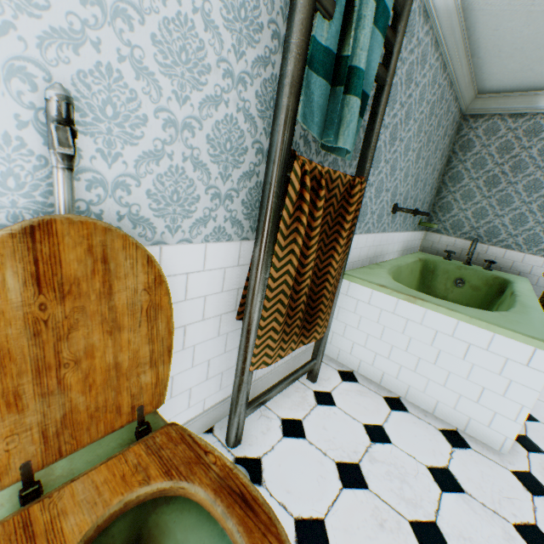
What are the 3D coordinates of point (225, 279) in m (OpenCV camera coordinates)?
(-0.24, 0.04, 1.39)

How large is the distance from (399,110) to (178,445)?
2.84 metres

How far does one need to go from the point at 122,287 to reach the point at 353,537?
1.49 meters

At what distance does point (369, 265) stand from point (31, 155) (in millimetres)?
2798

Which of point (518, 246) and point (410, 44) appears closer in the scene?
point (410, 44)

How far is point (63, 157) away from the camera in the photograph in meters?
0.69

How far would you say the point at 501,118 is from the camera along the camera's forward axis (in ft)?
12.6

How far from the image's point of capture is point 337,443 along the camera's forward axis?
1712 millimetres

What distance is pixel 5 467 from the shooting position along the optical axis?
2.29 feet

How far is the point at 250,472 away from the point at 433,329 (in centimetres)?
158

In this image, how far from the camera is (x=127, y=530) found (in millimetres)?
883

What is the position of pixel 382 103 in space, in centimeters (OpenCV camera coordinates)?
(67, -102, 164)

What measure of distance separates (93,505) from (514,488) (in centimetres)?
221

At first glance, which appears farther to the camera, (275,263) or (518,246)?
(518,246)

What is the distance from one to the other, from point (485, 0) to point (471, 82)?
1458 mm

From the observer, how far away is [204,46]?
96 centimetres

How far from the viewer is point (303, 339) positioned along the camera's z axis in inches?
70.1

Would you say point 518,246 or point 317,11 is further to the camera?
point 518,246

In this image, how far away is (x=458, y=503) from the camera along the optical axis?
4.83ft

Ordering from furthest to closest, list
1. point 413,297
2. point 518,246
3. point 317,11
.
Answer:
point 518,246
point 413,297
point 317,11

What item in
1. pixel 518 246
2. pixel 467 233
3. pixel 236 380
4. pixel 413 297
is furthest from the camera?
pixel 467 233

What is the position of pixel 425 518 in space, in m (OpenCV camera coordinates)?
(0.77, 1.24, 1.37)

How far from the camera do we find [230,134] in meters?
1.15
